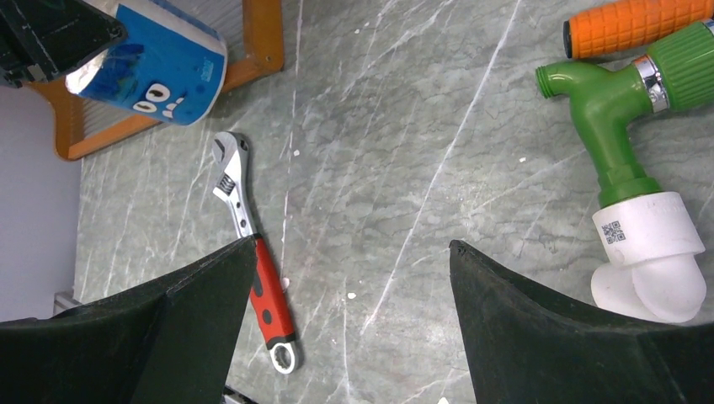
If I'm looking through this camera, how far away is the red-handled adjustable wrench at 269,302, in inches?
Somewhere near 13.5 inches.
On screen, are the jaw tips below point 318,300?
No.
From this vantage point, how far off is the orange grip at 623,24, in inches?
Maybe 7.5 inches.
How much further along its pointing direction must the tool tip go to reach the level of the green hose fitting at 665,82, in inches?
2.9 inches ahead.
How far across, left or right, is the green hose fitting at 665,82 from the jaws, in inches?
My estimate is 5.9 inches to the right.
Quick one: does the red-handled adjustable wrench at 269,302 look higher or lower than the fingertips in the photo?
In the photo, the red-handled adjustable wrench at 269,302 appears lower than the fingertips.
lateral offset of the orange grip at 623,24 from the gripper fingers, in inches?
Best guess: 5.6 inches to the right.
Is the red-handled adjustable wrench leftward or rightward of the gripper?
Left, judging by the image.
